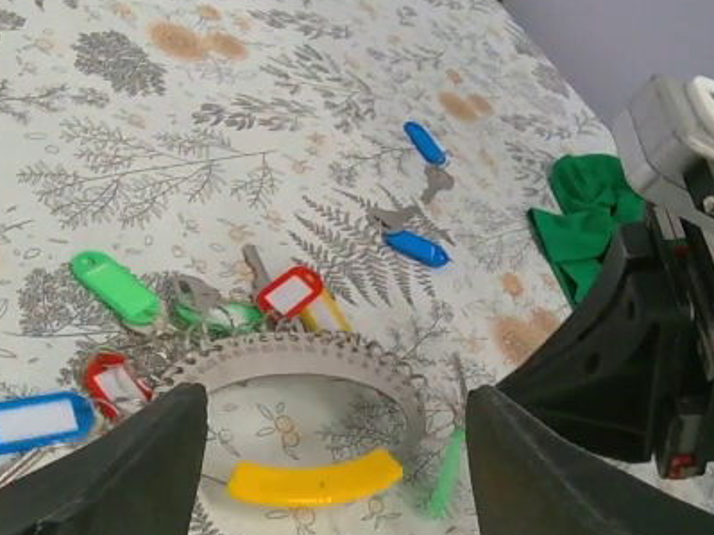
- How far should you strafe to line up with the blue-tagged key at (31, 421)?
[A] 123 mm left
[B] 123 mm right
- A
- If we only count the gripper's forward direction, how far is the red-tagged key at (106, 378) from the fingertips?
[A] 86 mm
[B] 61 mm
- A
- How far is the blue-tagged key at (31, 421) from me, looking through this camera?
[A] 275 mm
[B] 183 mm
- A
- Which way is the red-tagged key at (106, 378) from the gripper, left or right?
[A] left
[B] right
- A
